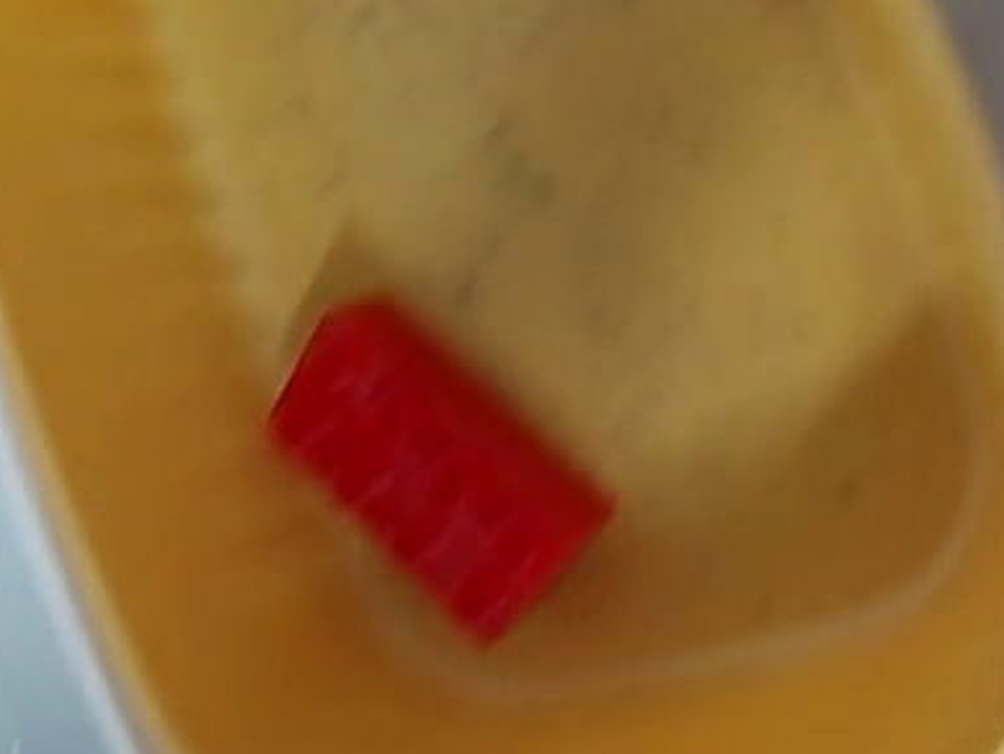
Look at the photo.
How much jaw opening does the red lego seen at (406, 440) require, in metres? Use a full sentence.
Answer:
The physical width of the red lego seen at (406, 440) comes out to 0.035 m.
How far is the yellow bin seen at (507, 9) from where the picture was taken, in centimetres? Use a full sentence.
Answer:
The yellow bin seen at (507, 9) is at a depth of 18.7 cm.
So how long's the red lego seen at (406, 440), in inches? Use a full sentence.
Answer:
The maximum extent of the red lego seen at (406, 440) is roughly 2.5 in.
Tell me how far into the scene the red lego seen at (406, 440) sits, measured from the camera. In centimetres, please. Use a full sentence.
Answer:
The red lego seen at (406, 440) sits 20.0 cm from the camera.
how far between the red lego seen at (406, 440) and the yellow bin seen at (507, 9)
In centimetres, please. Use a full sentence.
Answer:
The real-world distance between the red lego seen at (406, 440) and the yellow bin seen at (507, 9) is approximately 8.2 cm.
